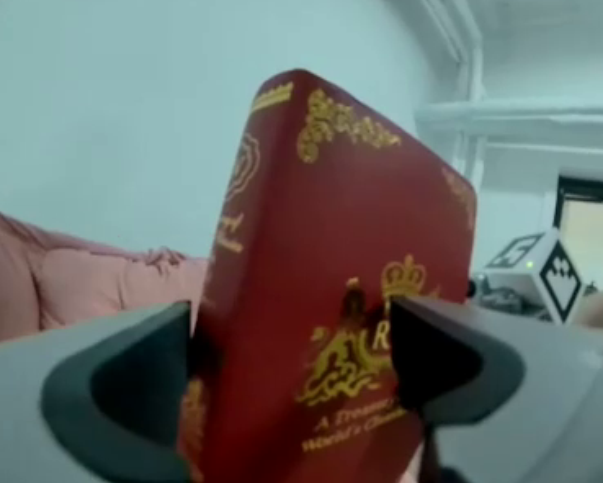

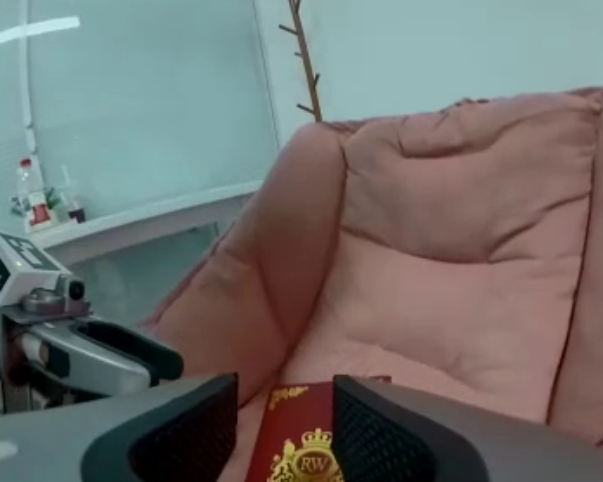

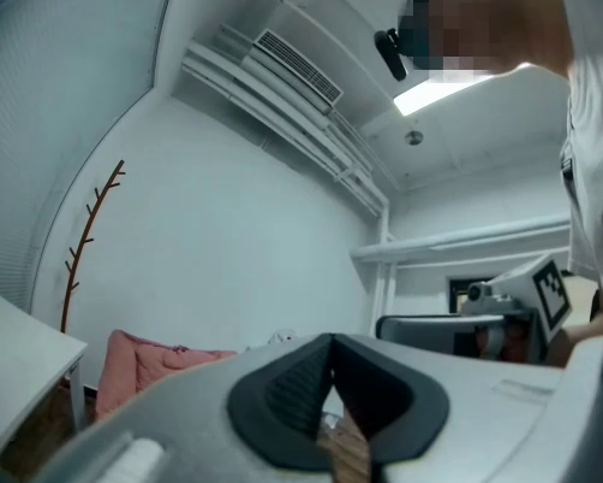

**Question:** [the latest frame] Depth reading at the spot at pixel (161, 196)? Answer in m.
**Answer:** 1.34

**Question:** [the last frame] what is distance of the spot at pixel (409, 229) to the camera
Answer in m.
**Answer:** 2.30

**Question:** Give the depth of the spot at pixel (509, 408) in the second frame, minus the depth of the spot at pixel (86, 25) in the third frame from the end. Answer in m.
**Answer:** -0.29

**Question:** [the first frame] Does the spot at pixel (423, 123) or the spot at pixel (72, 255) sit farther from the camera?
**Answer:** spot at pixel (423, 123)

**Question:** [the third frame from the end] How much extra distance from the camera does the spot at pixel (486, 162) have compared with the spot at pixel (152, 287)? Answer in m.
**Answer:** 1.50

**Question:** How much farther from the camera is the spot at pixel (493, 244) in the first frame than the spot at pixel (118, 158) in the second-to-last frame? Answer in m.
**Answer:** 0.84

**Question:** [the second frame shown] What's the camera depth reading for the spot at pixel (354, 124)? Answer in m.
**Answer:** 0.49

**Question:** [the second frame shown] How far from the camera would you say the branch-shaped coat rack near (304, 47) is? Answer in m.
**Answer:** 1.14

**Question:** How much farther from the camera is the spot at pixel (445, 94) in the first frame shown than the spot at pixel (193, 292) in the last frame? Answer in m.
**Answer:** 0.65

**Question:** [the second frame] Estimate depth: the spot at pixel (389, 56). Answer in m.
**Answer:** 1.00

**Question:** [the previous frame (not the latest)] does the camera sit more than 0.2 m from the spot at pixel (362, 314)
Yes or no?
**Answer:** yes

